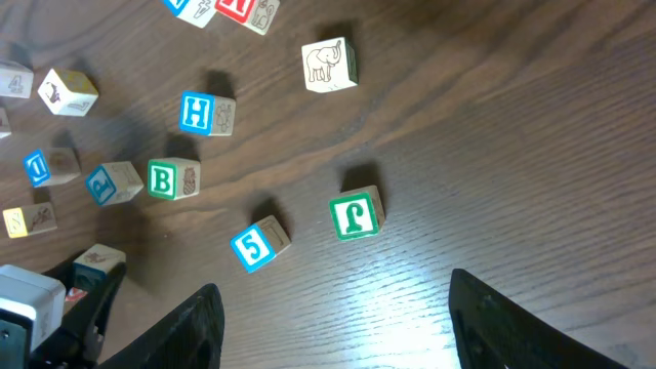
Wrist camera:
1. Answer right or left: where is the elephant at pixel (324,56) relative to the cream fish block at pixel (31,220) in the photo? Return JSON.
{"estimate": "right"}
2. The elephant is fixed. To meet it, should the cream fish block at pixel (31,220) go farther from the camera or closer to the camera? Reply with one of those two words. Return JSON.
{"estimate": "closer"}
3. right or left: where does the cream fish block at pixel (31,220) have to go to get to the cube at pixel (356,208)? Return JSON.
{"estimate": "right"}
4. The cream fish block at pixel (31,220) is fixed in place. Closer to the camera or farther from it: which way does the cube at pixel (356,208) have to go to reach it? Return JSON.
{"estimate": "farther"}
5. Relative to the elephant, is the cube at pixel (356,208) up or down in the image? Return JSON.
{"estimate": "down"}
6. vertically in the picture, does the elephant go down or up to reach the cream fish block at pixel (31,220)? Return JSON.
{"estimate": "down"}
